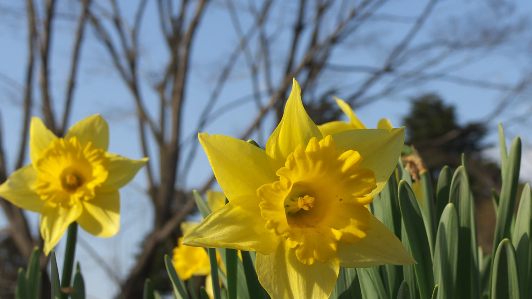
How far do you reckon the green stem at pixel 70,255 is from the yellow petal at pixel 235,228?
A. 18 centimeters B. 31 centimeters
A
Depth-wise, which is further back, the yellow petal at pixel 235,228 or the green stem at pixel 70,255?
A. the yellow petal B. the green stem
B
